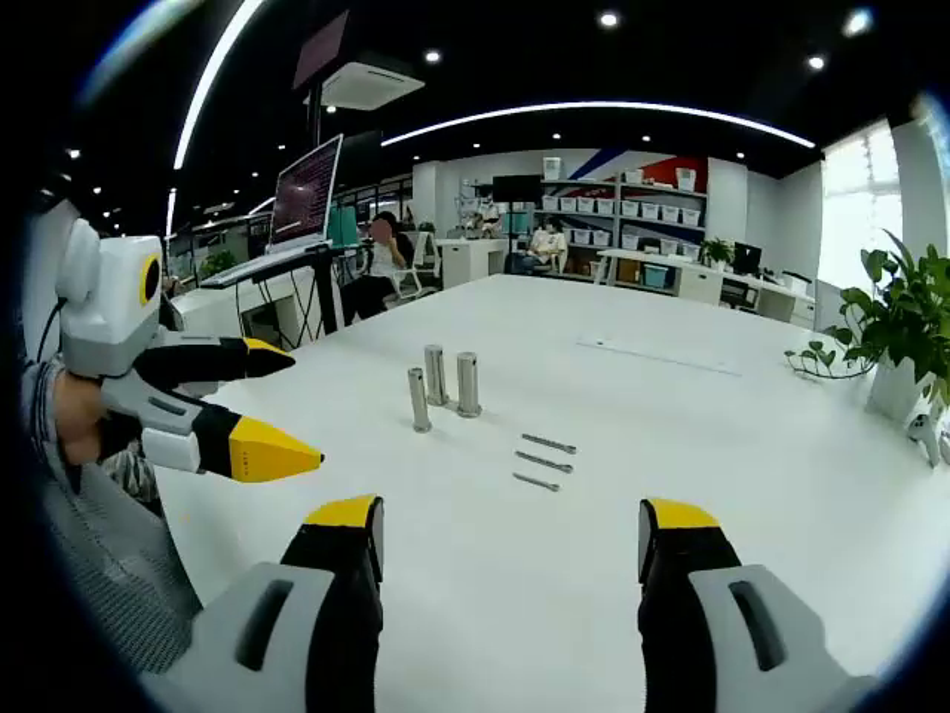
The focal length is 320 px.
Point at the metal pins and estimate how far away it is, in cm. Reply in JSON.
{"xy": [435, 375], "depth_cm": 33.1}
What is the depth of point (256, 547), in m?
0.150
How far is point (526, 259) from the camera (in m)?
3.833
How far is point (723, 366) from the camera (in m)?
0.433
